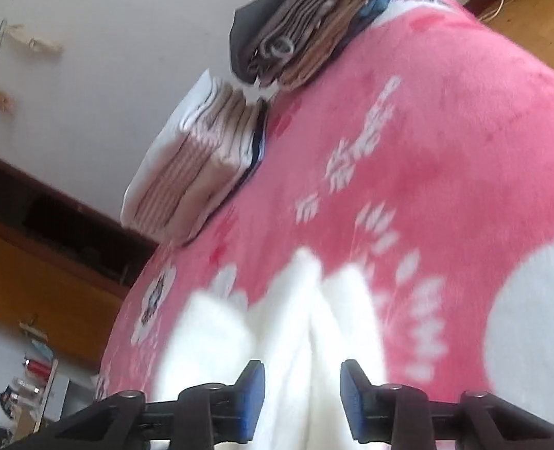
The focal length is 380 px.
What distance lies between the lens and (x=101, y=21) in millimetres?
1366

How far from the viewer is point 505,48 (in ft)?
0.833

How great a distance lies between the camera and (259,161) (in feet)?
2.126

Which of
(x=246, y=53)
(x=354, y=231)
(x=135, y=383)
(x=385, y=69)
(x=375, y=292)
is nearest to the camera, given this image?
(x=375, y=292)

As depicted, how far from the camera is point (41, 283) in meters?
2.247

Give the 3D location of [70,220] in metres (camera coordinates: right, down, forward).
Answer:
(-1.634, -0.083, 2.740)

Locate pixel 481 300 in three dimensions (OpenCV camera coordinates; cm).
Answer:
(9.8, 3.4, 16.4)

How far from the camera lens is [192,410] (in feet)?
0.254

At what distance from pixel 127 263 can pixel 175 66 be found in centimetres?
201.1

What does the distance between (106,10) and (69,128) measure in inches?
25.99

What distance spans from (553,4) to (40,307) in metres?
2.951

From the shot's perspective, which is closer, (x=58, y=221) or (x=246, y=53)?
(x=246, y=53)

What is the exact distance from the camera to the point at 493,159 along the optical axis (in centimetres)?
19.9

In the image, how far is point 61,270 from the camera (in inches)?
98.83

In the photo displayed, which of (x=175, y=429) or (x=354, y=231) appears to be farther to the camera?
(x=354, y=231)

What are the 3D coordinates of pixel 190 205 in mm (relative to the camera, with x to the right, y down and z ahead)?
(-165, -40, 724)

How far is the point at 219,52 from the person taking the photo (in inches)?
58.08

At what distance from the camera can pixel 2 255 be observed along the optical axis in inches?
85.79

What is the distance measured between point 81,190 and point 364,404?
225.4cm

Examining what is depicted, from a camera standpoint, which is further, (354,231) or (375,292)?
(354,231)

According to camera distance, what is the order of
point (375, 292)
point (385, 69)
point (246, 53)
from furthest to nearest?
point (246, 53) > point (385, 69) > point (375, 292)

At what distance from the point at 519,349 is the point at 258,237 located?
14.18 inches

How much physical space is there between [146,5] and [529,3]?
1452 mm
